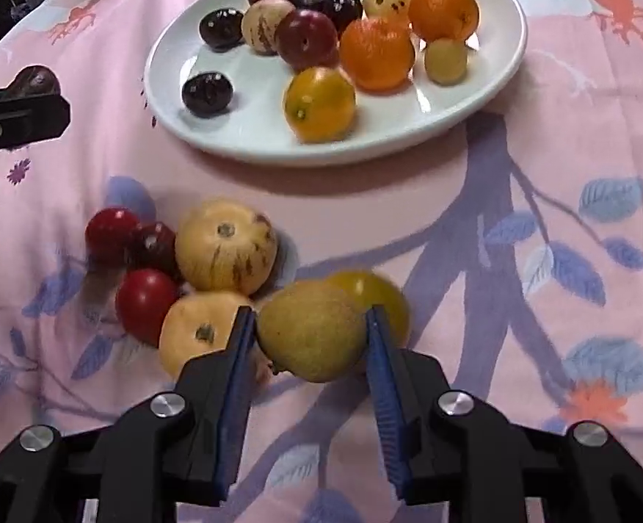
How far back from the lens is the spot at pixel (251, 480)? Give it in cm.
16.2 centimeters.
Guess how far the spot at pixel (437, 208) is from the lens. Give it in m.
0.212 meters.
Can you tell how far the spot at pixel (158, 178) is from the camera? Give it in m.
0.256 meters.
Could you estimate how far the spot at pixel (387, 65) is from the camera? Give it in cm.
23.3 centimeters.
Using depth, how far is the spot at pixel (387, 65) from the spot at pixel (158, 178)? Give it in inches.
5.9 inches.
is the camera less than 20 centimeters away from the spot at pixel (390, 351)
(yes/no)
Yes.
